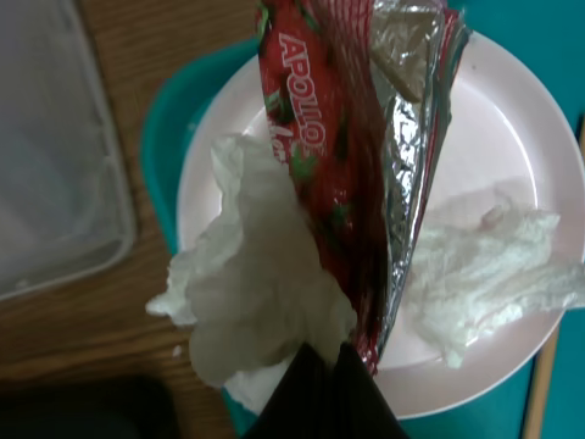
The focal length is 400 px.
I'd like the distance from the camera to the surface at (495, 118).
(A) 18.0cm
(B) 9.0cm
A

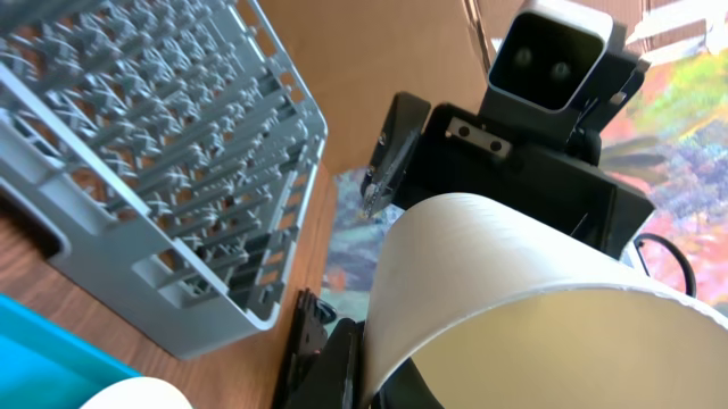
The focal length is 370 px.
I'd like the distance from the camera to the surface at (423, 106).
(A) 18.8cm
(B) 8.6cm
A

